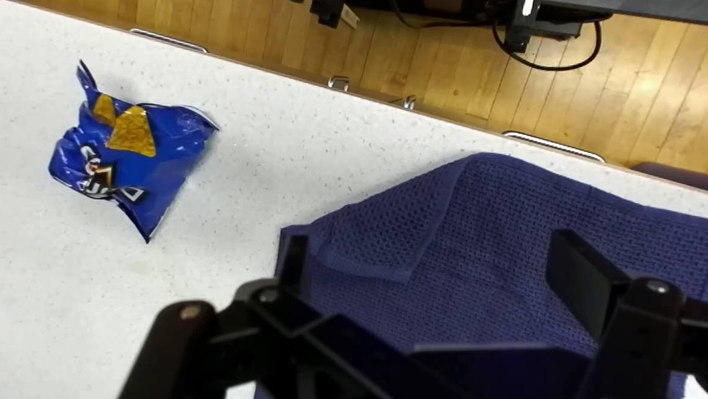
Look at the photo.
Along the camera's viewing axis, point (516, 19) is 35.1 centimeters out.
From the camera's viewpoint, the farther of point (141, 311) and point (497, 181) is point (141, 311).
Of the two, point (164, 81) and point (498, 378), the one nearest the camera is point (498, 378).
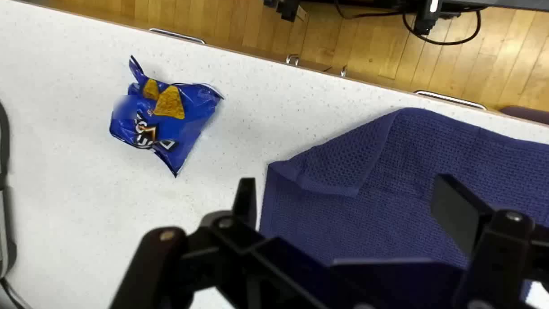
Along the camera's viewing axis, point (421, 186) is 39.1 centimeters out.
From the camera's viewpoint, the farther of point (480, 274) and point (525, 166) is point (525, 166).
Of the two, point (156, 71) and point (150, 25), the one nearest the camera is point (156, 71).
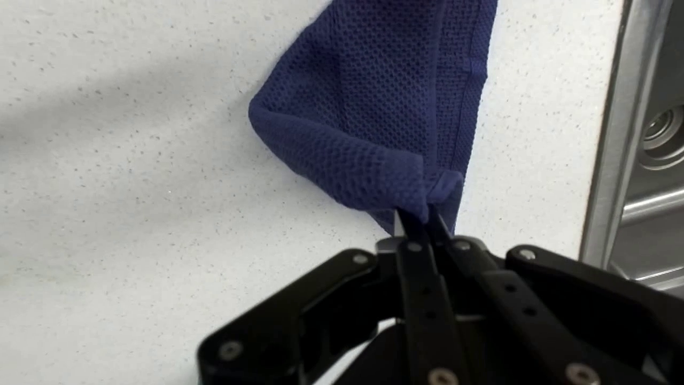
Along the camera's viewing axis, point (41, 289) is 38.8 centimeters out.
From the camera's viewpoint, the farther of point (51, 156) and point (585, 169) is point (585, 169).
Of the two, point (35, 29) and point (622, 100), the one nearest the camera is point (35, 29).
